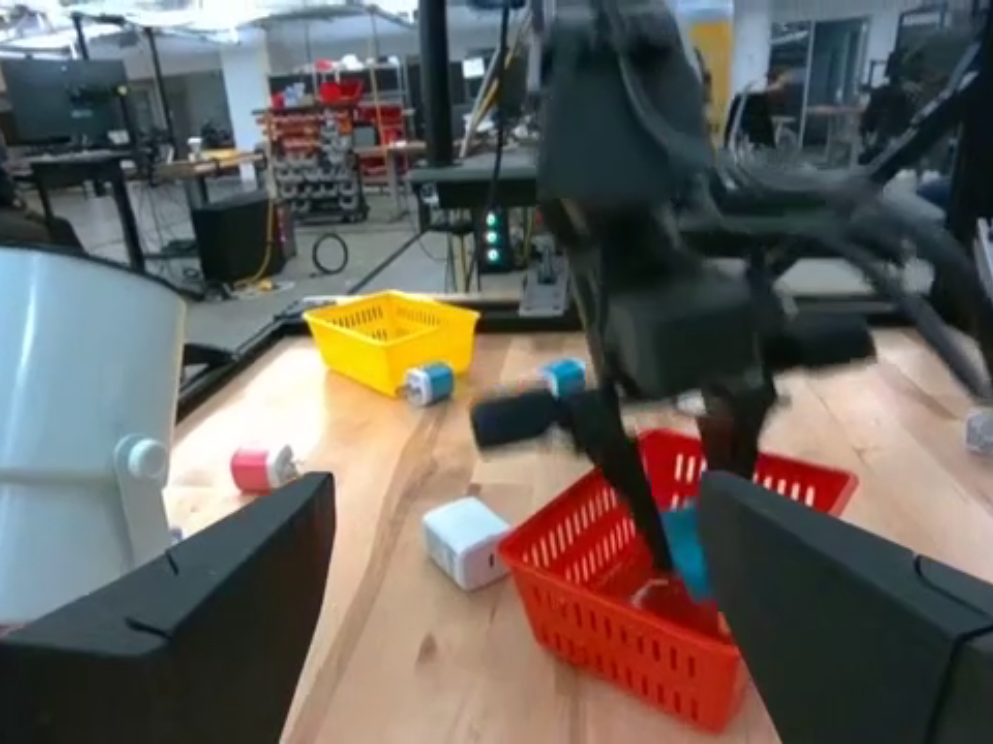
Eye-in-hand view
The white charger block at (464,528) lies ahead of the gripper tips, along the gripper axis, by 22cm.
